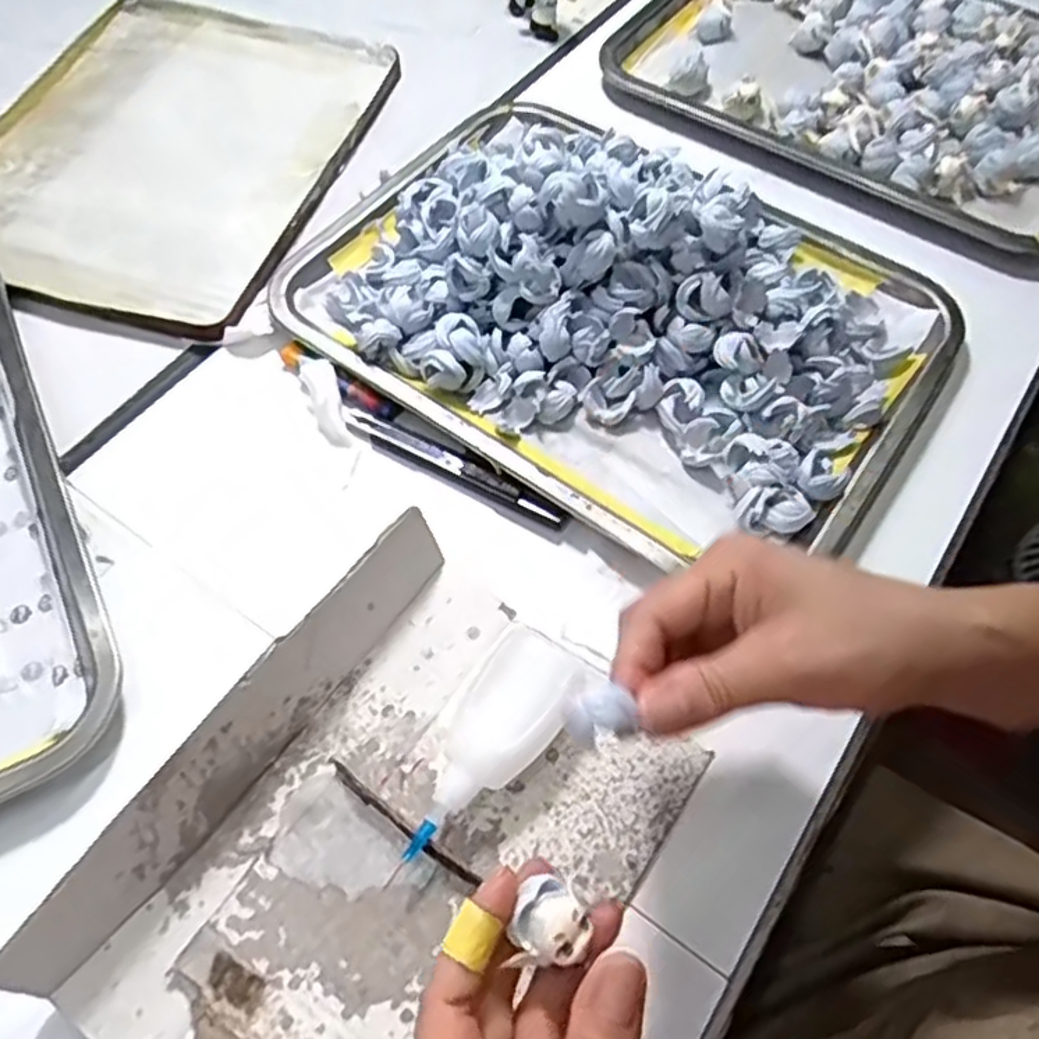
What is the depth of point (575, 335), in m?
0.41
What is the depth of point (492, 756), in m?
0.33
